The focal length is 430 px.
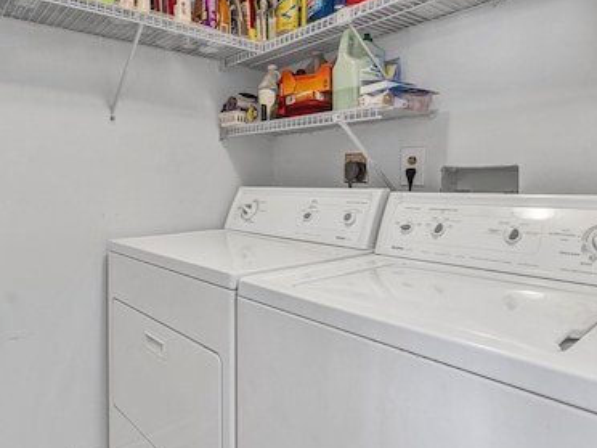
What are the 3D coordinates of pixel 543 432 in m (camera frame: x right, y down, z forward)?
(0.32, 0.28, 0.66)

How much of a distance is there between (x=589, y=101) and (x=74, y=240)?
1.81 meters

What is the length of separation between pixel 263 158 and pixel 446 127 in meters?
1.00

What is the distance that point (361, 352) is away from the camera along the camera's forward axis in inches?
33.1

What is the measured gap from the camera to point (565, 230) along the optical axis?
1.18 m

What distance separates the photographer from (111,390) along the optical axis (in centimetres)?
172

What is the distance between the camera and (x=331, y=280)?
3.64 ft

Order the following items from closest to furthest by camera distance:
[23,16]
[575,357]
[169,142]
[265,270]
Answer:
[575,357], [265,270], [23,16], [169,142]

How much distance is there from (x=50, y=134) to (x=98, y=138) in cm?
19

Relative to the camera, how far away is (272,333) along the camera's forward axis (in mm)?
1006

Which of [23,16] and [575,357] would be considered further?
[23,16]

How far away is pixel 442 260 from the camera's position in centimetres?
132

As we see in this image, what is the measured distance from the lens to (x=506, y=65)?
149cm

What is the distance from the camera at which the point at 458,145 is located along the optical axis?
5.32ft

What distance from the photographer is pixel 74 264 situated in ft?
5.38

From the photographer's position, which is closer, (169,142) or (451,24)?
(451,24)

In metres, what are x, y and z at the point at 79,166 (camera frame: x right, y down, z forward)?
(-0.88, -0.23, 1.61)

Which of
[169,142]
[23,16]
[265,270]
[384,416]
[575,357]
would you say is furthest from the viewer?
[169,142]

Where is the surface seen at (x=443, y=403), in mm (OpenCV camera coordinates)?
(221, 278, 747)

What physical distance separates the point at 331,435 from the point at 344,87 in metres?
1.23

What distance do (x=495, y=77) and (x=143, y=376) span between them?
1567 millimetres

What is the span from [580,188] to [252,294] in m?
1.02

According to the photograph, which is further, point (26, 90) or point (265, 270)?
point (26, 90)
